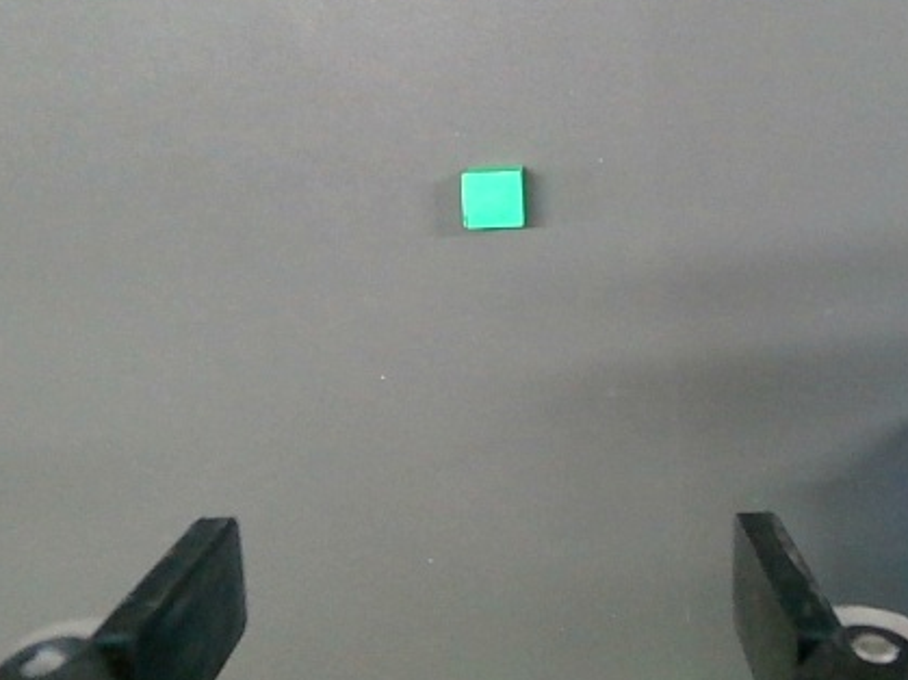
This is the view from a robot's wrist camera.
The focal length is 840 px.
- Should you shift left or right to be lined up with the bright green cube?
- I'd say left.
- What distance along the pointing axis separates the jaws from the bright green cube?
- Approx. 385 millimeters.
